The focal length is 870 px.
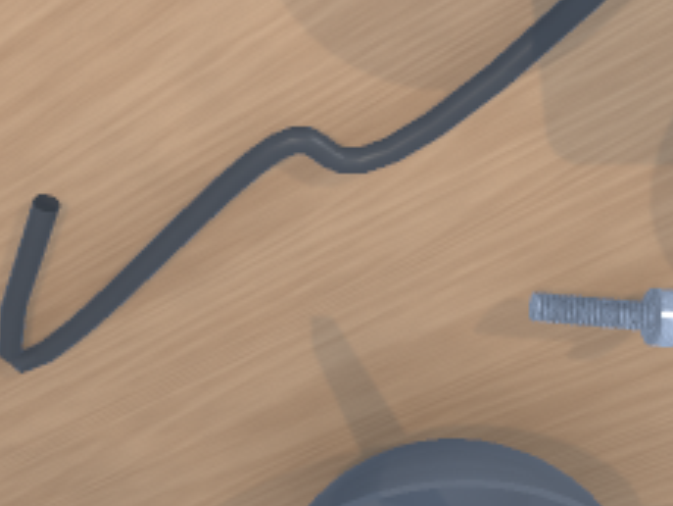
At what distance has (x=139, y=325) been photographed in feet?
0.80

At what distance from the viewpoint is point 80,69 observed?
0.638 feet

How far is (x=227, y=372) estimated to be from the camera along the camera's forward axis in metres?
0.26

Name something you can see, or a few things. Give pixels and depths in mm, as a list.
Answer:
- bolt (624, 313): 225 mm

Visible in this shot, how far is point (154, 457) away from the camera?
28.3 cm

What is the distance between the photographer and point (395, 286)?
234mm
